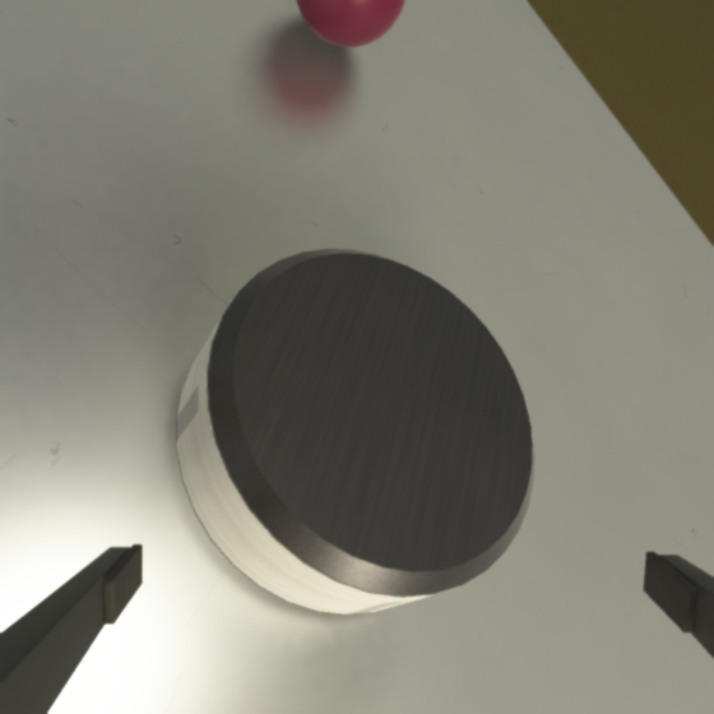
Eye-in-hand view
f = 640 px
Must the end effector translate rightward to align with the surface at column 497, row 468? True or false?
true

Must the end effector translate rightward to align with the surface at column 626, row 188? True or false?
true

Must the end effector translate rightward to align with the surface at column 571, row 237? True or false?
true

